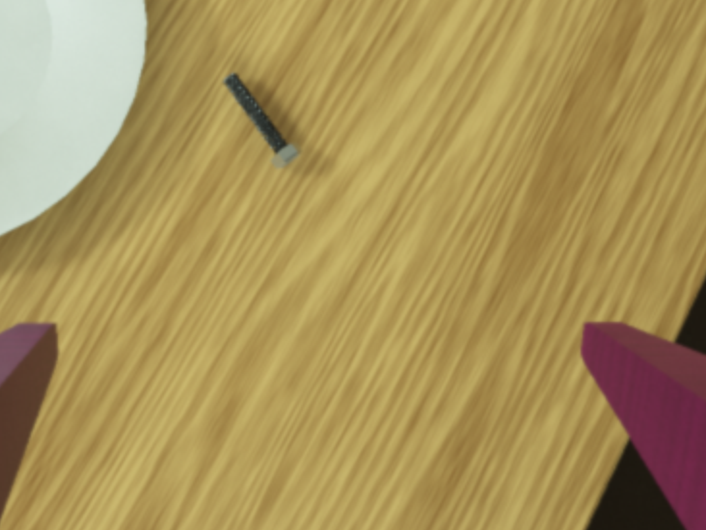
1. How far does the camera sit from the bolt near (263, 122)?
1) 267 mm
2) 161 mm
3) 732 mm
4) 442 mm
1) 267 mm
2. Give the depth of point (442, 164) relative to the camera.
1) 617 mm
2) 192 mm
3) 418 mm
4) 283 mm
4) 283 mm
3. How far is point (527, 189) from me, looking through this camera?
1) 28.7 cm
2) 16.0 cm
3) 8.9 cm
1) 28.7 cm
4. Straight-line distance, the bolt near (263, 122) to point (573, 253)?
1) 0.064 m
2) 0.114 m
2) 0.114 m
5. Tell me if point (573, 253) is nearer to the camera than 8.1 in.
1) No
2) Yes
1) No
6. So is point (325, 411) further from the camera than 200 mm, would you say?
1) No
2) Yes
2) Yes
